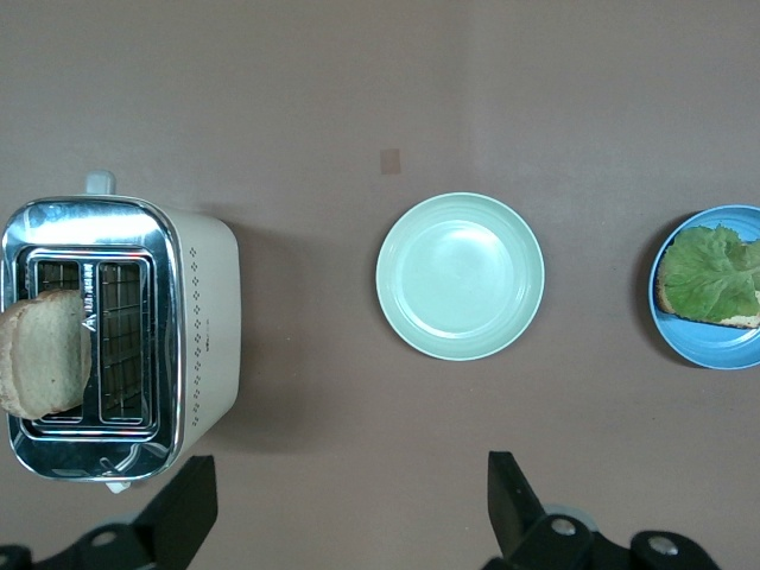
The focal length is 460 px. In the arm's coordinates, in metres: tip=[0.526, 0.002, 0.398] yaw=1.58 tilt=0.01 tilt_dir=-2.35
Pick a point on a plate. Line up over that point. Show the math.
Plate: at (460, 260)
Spot straight below the gripper: (379, 314)
Offset right in the picture ≈ 0.099 m
Offset up in the picture ≈ 0.066 m
Picture right, in the arm's axes = (cos(yaw), sin(yaw)) = (cos(1.58), sin(1.58)) = (-0.009, 1.000)
Picture up, in the arm's axes = (-sin(yaw), cos(yaw)) = (-1.000, -0.009)
Move = offset right · picture right + offset up · picture up = 0.099 · (-0.009, 1.000) + 0.066 · (-1.000, -0.009) = (-0.067, 0.098) m
Target = tip + move = (0.526, 0.002) + (-0.067, 0.098) = (0.459, 0.100) m
Distance to move = √((-0.067)² + 0.098²) = 0.119 m
Already lined up (within 0.02 m)? 0.119 ≥ 0.02, so no
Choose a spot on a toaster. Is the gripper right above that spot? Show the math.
Toaster: at (154, 270)
Spot straight below the gripper: (379, 314)
Offset right in the picture ≈ -0.184 m
Offset up in the picture ≈ 0.065 m
Picture right, in the arm's axes = (cos(yaw), sin(yaw)) = (cos(1.58), sin(1.58)) = (-0.009, 1.000)
Picture up, in the arm's axes = (-sin(yaw), cos(yaw)) = (-1.000, -0.009)
Move = offset right · picture right + offset up · picture up = -0.184 · (-0.009, 1.000) + 0.065 · (-1.000, -0.009) = (-0.063, -0.185) m
Target = tip + move = (0.526, 0.002) + (-0.063, -0.185) = (0.463, -0.183) m
Distance to move = √((-0.063)² + (-0.185)²) = 0.195 m
Lined up (within 0.02 m)? 0.195 ≥ 0.02, so no
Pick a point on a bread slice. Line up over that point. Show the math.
Bread slice: at (45, 350)
Spot straight below the gripper: (379, 314)
Offset right in the picture ≈ -0.268 m
Offset up in the picture ≈ 0.001 m
Picture right, in the arm's axes = (cos(yaw), sin(yaw)) = (cos(1.58), sin(1.58)) = (-0.009, 1.000)
Picture up, in the arm's axes = (-sin(yaw), cos(yaw)) = (-1.000, -0.009)
Move = offset right · picture right + offset up · picture up = -0.268 · (-0.009, 1.000) + 0.001 · (-1.000, -0.009) = (0.001, -0.268) m
Target = tip + move = (0.526, 0.002) + (0.001, -0.268) = (0.527, -0.266) m
Distance to move = √(0.001² + (-0.268)²) = 0.268 m
Already lined up (within 0.02 m)? 0.268 ≥ 0.02, so no
